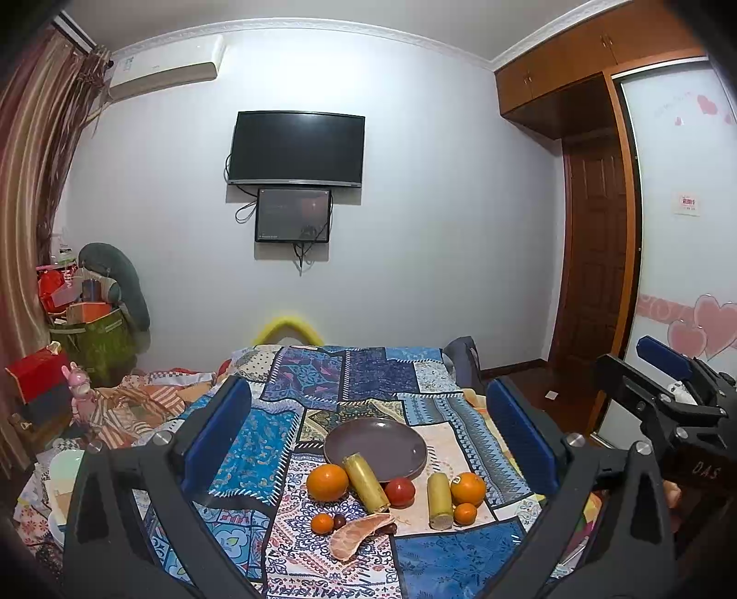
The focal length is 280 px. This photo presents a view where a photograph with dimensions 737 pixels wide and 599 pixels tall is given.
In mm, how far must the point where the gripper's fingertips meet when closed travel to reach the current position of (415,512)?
366

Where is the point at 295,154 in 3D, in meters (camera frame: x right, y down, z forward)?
(-0.390, -0.756, 1.330)

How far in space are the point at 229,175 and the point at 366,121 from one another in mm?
847

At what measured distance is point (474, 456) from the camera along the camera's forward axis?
0.464 metres

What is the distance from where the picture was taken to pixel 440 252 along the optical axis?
1716 millimetres

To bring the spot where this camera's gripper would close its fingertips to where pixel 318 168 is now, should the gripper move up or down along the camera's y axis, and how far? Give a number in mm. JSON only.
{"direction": "up", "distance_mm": 715}

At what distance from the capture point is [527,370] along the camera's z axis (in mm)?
2106

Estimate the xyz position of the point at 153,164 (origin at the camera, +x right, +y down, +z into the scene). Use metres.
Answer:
(-1.269, -0.778, 1.168)

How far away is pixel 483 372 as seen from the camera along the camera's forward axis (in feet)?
6.497

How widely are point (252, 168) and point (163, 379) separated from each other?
3.591ft

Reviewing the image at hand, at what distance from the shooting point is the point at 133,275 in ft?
3.842

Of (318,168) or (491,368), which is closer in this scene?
(318,168)

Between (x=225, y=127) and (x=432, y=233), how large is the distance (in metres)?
1.403

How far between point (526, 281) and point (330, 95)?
190.3 cm

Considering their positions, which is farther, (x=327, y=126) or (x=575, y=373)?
(x=575, y=373)

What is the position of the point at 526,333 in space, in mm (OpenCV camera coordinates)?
(1292, 298, 2060)

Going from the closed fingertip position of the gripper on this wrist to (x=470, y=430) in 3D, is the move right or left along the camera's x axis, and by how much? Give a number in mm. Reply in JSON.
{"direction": "right", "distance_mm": 225}

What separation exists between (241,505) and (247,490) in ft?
0.115

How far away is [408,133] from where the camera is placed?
1526mm

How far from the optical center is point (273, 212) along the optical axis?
1.354 metres

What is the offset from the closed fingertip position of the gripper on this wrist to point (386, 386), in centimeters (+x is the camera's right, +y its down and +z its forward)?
(4.6, 20.7, 60.6)

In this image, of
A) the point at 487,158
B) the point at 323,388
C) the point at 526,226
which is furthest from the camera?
the point at 526,226

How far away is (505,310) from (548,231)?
78.3cm

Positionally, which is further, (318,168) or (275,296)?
(275,296)

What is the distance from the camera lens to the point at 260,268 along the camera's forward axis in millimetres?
1466

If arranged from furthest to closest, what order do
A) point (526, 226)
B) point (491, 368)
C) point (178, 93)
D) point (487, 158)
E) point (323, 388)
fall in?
point (491, 368)
point (526, 226)
point (487, 158)
point (178, 93)
point (323, 388)

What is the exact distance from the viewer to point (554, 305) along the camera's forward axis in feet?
6.669
